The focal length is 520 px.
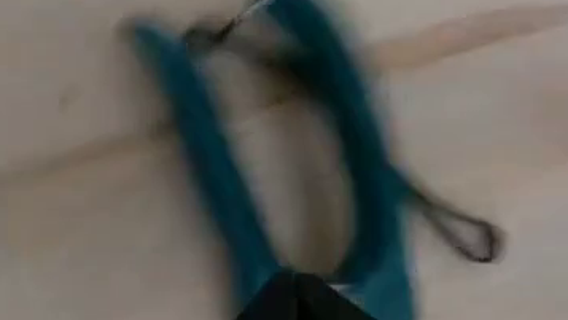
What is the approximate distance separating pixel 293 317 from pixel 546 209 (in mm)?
152

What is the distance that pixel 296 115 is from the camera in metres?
0.152

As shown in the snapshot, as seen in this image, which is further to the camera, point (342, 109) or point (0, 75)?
point (342, 109)

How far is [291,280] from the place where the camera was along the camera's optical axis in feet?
0.329

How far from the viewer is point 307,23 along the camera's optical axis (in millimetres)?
144

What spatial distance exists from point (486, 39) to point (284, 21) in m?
0.076

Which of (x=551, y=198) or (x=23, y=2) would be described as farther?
(x=551, y=198)

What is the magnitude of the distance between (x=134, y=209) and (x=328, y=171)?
59 millimetres

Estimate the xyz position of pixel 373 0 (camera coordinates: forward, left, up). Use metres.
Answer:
(0.161, -0.026, 0.047)

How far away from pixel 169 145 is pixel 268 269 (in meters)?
0.043

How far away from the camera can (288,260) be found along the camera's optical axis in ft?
0.503

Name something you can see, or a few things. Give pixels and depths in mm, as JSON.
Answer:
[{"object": "pruning shears", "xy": [217, 161], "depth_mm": 134}]

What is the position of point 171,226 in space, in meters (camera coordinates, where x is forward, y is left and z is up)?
(0.138, 0.031, -0.018)

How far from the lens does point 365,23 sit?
160 mm

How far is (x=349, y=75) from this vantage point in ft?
0.485

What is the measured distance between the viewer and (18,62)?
120 millimetres

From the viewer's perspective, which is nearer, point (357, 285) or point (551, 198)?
point (357, 285)

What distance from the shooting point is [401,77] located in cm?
16.7
